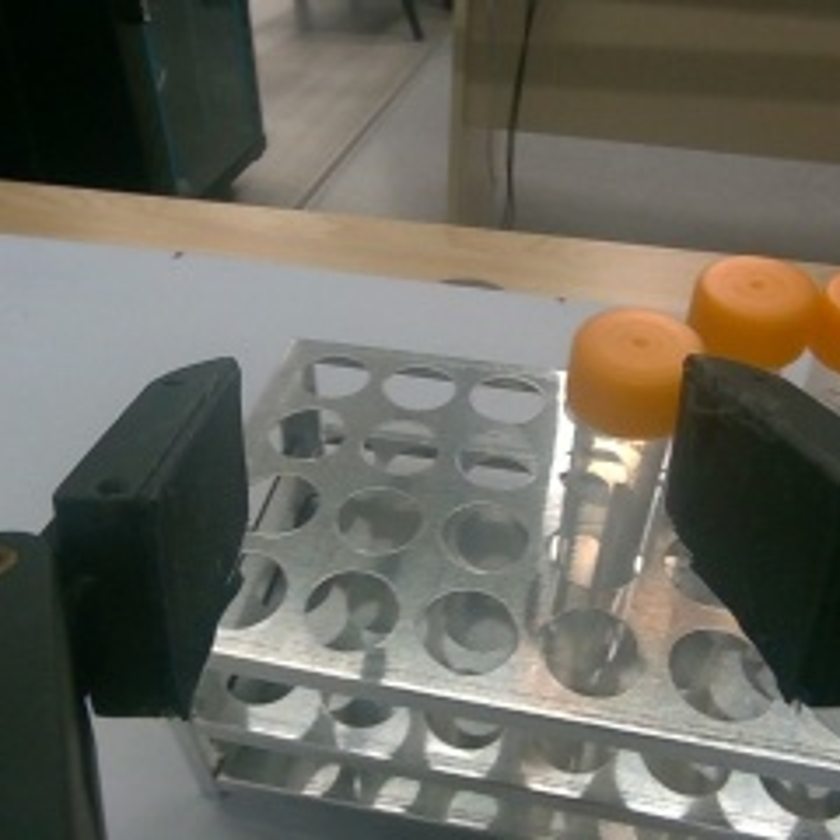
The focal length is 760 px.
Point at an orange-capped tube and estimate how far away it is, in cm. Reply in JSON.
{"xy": [754, 306], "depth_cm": 13.0}
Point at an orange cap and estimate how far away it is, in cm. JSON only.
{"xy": [631, 348], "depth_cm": 11.7}
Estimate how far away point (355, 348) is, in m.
0.215
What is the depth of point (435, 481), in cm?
17.5
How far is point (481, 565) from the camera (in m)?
0.158
